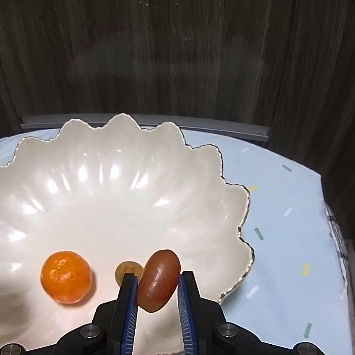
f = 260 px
From this vantage point, how far off is the point at x=335, y=147? Measure in mm. A rough figure will do.
Answer: ~526mm
Measure the straight-line distance from the light blue cloth at x=286, y=224 to the point at x=30, y=104. Measure in mm. A rough figure will do.
Answer: ~581mm
How much distance lies between the small reddish-brown oval fruit at x=158, y=280 and the tangerine at x=66, y=276, point to point? Measure in mm. A rough figure will do.
Answer: ~118mm
